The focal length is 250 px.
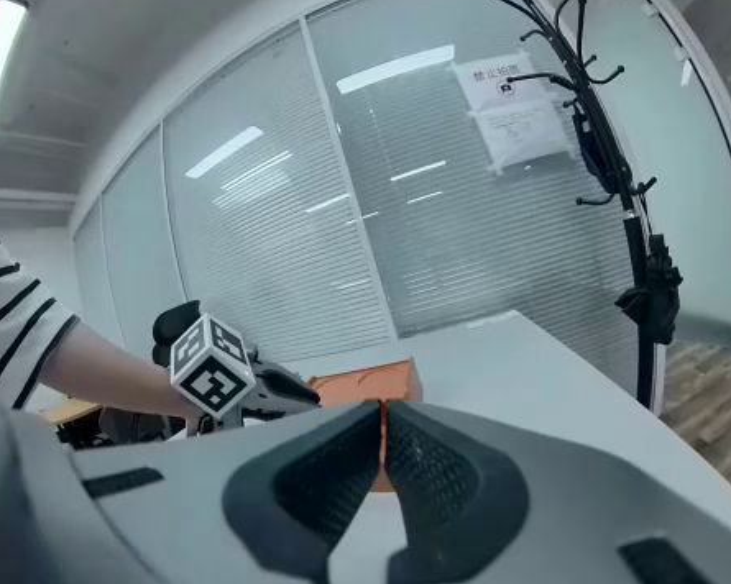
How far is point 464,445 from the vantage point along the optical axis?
62 millimetres

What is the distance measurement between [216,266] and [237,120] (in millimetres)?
764

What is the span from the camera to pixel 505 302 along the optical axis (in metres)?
0.843

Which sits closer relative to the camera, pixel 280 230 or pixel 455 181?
pixel 455 181

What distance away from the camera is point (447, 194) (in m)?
0.839

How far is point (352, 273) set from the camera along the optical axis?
97.5 cm

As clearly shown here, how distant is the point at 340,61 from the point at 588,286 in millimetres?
1421

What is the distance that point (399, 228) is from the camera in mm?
907

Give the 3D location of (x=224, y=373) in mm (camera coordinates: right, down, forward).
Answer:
(-144, 84, 232)

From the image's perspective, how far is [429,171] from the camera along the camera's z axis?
84.2 centimetres

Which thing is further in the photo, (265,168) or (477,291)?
(265,168)

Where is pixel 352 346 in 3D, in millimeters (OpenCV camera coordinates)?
(-56, 231, 1028)

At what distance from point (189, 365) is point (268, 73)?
1.430 metres

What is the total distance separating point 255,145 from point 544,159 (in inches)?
49.36

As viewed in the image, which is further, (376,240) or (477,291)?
(376,240)

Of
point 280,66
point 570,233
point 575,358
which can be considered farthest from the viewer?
point 280,66

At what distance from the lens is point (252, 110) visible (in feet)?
3.296

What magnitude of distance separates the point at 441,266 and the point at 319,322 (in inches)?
21.75

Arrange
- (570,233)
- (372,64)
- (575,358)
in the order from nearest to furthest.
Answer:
(575,358) < (570,233) < (372,64)

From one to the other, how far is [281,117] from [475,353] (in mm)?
1238

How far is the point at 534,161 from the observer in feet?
2.381

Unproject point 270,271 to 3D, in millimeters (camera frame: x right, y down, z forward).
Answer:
(-431, -89, 1085)

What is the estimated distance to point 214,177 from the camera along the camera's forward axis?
1114 mm
